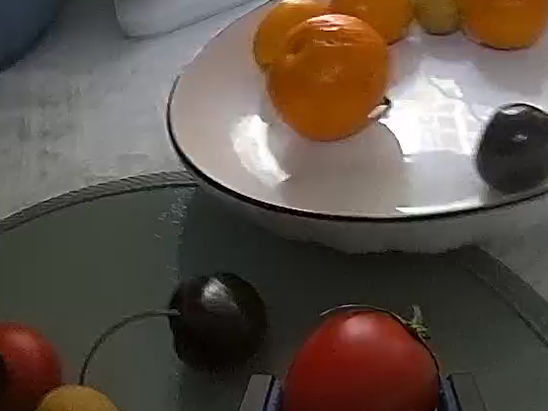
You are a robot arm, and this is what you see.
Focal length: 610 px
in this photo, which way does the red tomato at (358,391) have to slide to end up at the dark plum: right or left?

left

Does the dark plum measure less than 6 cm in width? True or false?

true

